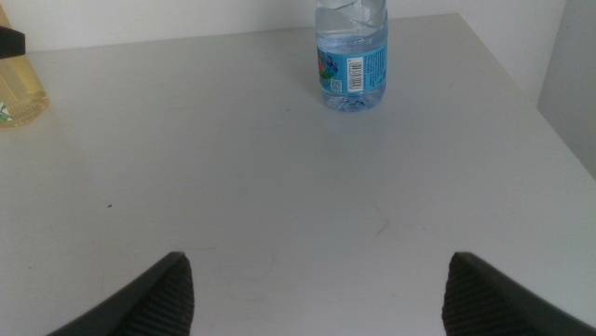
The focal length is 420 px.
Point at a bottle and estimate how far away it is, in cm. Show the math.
Location: (350, 20)
Opposite edges: (318, 55), (386, 55)
Apparent size = 386 - 318 = 68 px
Physical size ≈ 6.2 cm
Distance from the camera = focal length · physical size / apparent size = 420 · 6.2 / 68 = 38.3 cm
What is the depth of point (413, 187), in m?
0.325
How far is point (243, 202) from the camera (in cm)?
33.4
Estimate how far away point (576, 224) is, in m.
0.281
